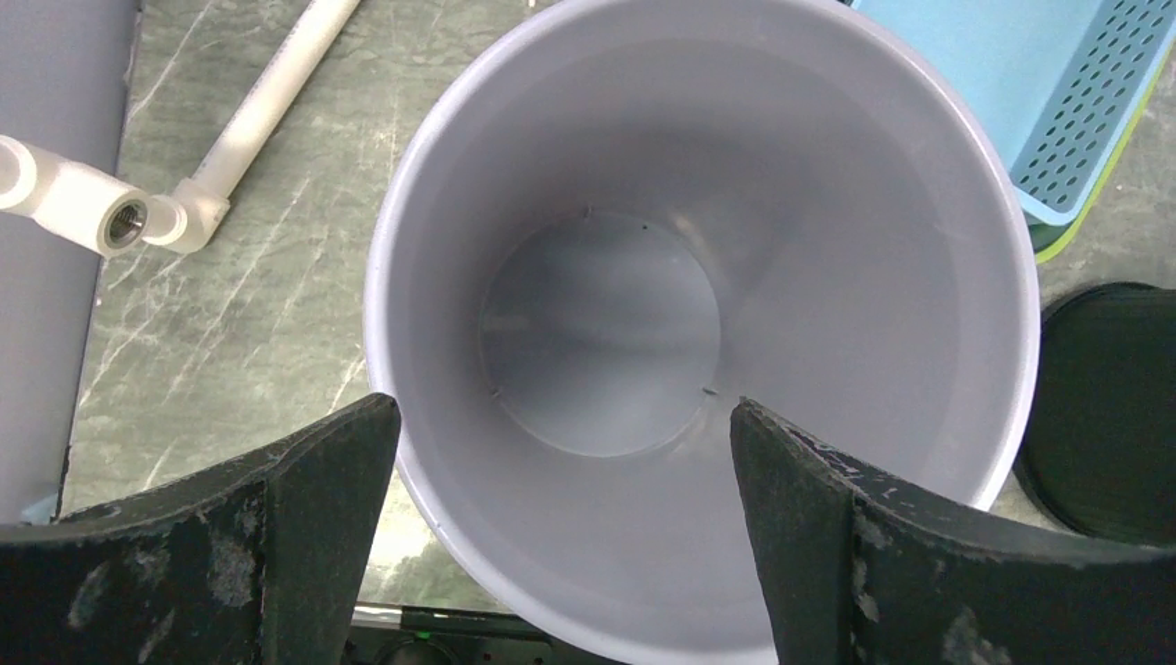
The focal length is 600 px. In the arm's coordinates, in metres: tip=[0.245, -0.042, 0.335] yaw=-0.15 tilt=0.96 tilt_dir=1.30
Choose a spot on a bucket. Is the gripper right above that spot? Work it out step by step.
Bucket: at (699, 215)
Where the gripper would land: (509, 382)
Error right in the picture: about 0.133 m
Error up in the picture: about 0.122 m
Picture right, in the arm's axes = (cos(yaw), sin(yaw)) = (cos(-0.15), sin(-0.15)) = (0.989, -0.149)
Picture up, in the arm's axes = (-sin(yaw), cos(yaw)) = (0.149, 0.989)
Move = error right * picture right + error up * picture up = 0.133 * (0.989, -0.149) + 0.122 * (0.149, 0.989) = (0.150, 0.101) m
Target = tip + move = (0.245, -0.042) + (0.150, 0.101) = (0.395, 0.059) m
Length of the move = sqrt(0.150^2 + 0.101^2) = 0.181 m
Lined up (within 0.02 m)? 0.181 >= 0.02, so no
